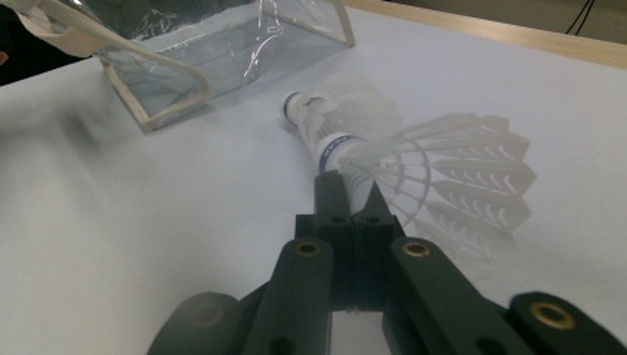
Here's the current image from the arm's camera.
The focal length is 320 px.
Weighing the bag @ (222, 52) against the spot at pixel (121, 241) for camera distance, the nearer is the spot at pixel (121, 241).
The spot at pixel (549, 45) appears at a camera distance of 34.9cm.
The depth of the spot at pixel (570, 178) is 19.3cm.
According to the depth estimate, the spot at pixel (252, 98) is 31.3cm from the camera.
